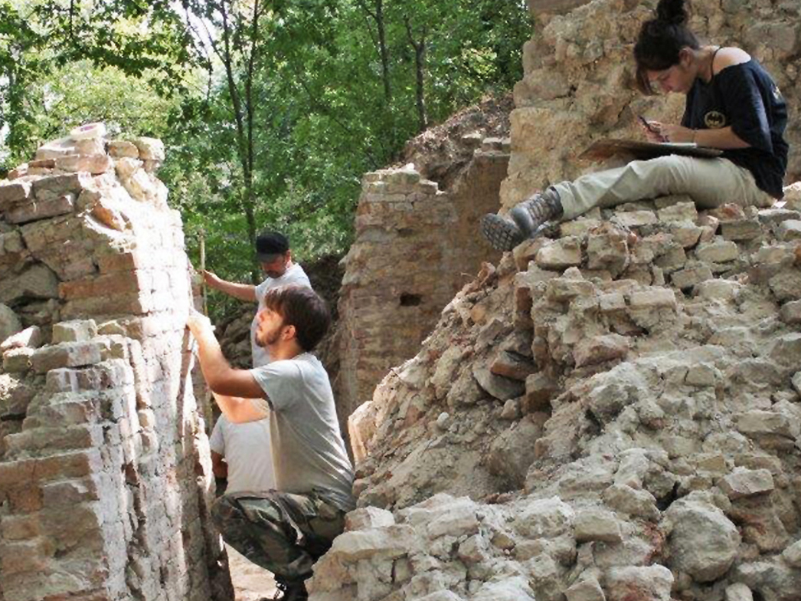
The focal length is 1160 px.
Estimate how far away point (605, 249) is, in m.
4.770
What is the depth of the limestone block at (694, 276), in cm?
473.4
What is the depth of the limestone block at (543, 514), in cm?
365.0
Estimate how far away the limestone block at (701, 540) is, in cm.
365.2
